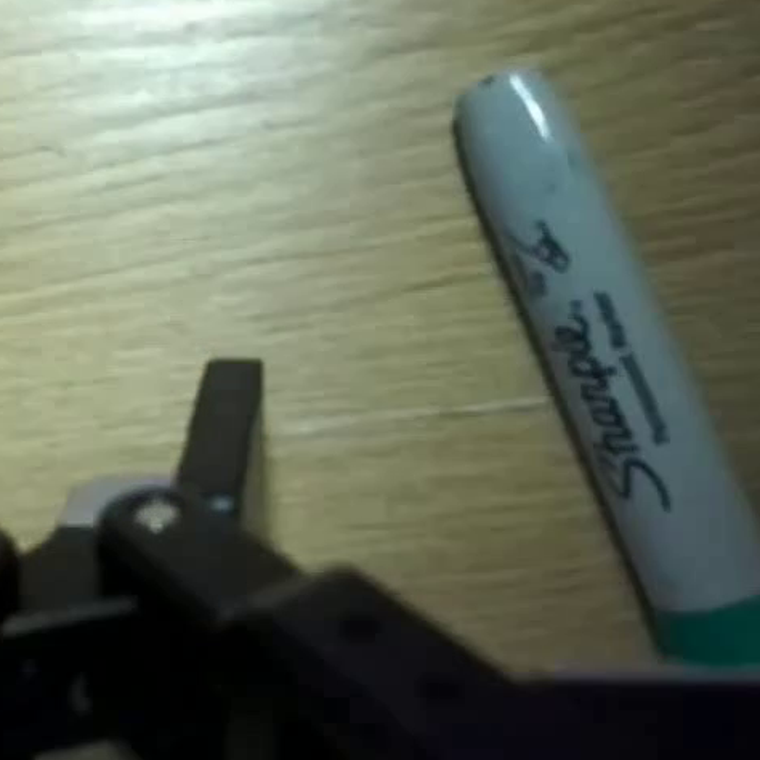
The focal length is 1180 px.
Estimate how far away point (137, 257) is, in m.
0.197
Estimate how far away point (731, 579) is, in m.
0.188
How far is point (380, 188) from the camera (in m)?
0.200
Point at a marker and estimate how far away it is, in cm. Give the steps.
Location: (727, 618)
Edge pixels: (562, 409), (681, 354)
Apparent size = √((681 - 562)² + (409 - 354)²) = 131 px
True size ≈ 2.1 cm
Depth = focal length · true size / apparent size = 1180 · 2.1 / 131 = 18.9 cm
